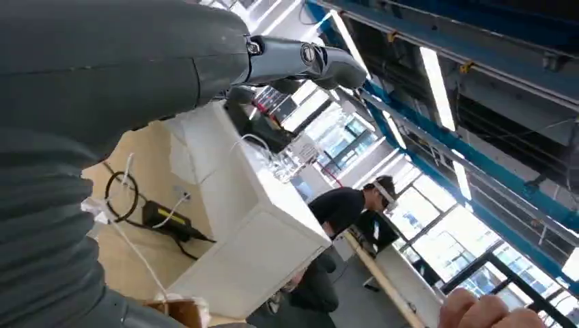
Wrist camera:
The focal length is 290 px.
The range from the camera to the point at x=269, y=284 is 0.565 m.
